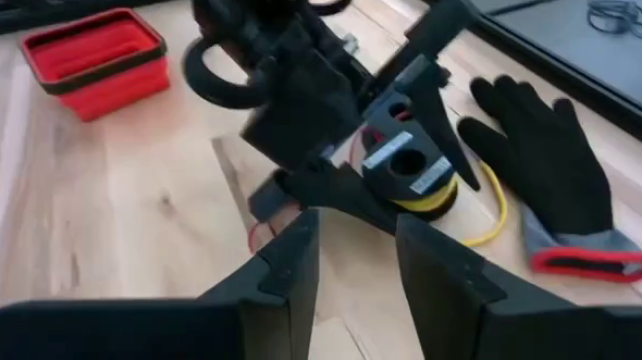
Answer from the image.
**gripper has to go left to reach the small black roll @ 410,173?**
nope

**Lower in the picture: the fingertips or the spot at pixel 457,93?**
the fingertips

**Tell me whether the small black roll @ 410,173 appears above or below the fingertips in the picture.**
above

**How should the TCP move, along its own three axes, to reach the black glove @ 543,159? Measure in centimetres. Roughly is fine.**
right: 17, down: 4, forward: 18

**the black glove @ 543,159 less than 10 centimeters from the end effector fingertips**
nope

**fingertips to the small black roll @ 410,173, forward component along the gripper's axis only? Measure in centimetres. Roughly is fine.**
11

